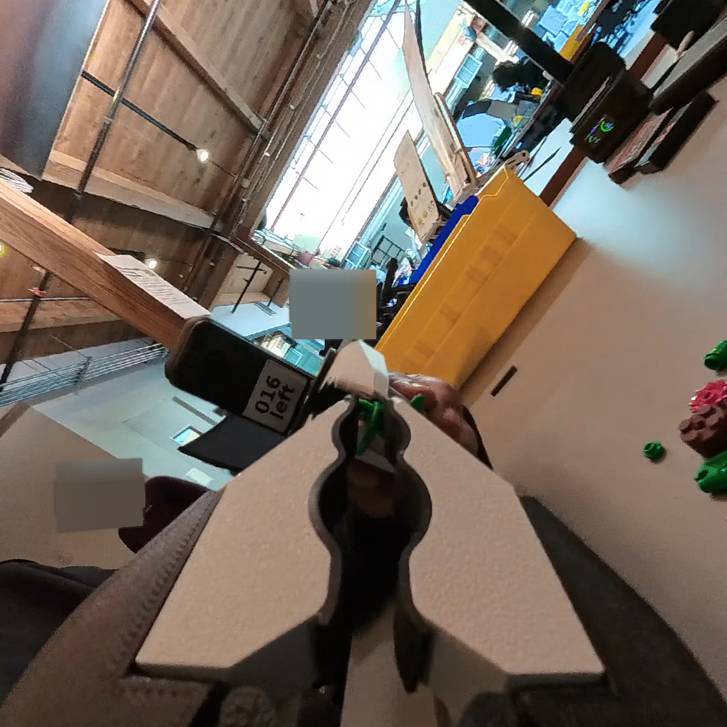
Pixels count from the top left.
For this image, determine the depth of the surface at x=622, y=255. -> 37 cm
Would the surface at x=203, y=326 be farther from the viewpoint than the surface at x=535, y=86? -> no
From where this photo was taken, how far away is the surface at x=111, y=21? -> 372 cm
From where this photo was taken, how far away is the surface at x=641, y=238? -> 36 cm
